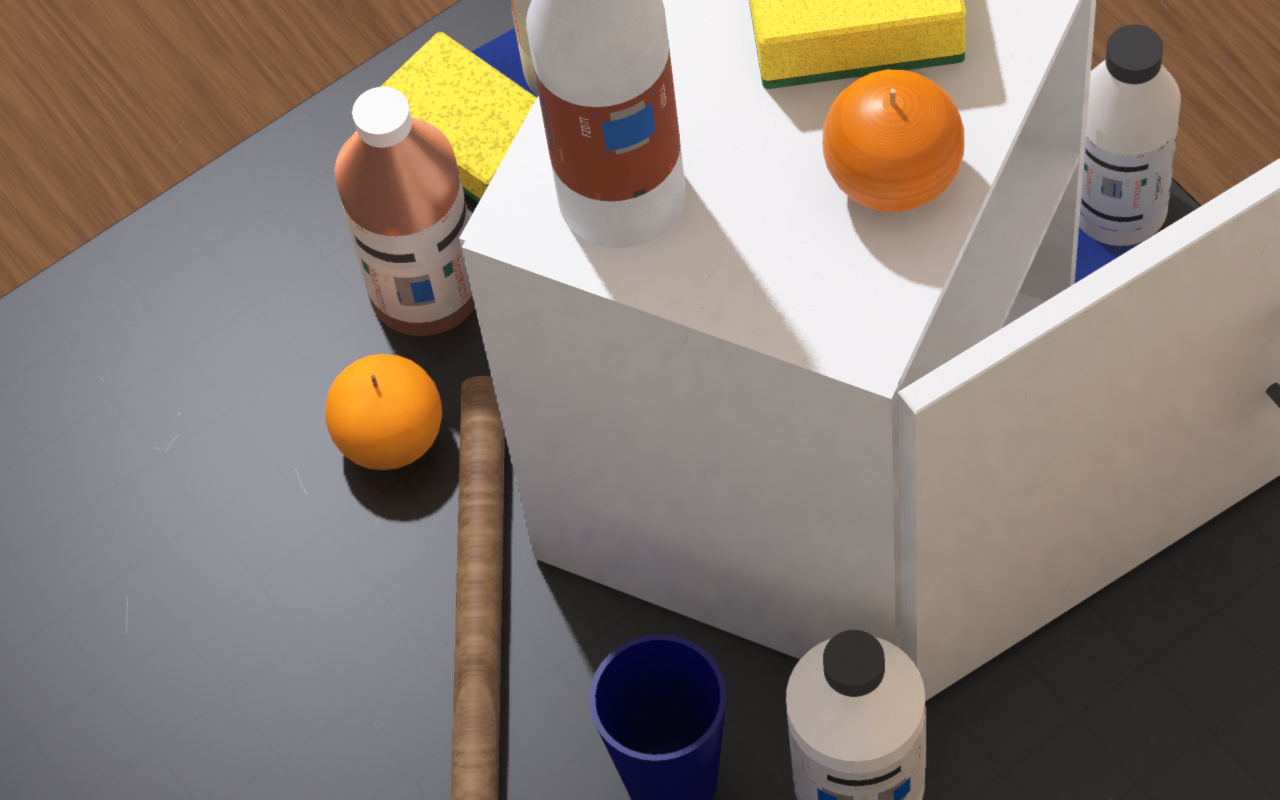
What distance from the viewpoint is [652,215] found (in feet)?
4.89

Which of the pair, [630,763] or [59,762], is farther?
[59,762]

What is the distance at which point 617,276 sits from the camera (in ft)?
4.92

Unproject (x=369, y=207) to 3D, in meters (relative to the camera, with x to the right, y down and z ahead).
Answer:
(-0.146, -0.104, 1.762)

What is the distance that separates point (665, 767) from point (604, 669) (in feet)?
0.19

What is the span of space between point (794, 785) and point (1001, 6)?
1.401 ft

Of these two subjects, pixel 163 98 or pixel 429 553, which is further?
pixel 163 98

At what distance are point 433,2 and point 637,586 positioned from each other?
1.12 meters

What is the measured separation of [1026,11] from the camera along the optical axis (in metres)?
1.55

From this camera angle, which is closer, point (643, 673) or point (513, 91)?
point (643, 673)

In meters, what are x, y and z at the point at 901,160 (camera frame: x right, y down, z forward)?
(0.117, -0.107, 1.458)

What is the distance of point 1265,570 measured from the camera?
5.771 ft

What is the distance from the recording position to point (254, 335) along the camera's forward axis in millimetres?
1881

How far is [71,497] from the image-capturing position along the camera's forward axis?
6.028 feet

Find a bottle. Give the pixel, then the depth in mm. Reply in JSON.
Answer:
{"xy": [1129, 140], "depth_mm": 1769}

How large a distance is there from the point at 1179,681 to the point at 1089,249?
27.1 cm

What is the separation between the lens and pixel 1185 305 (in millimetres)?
1533

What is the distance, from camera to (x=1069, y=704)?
5.675ft
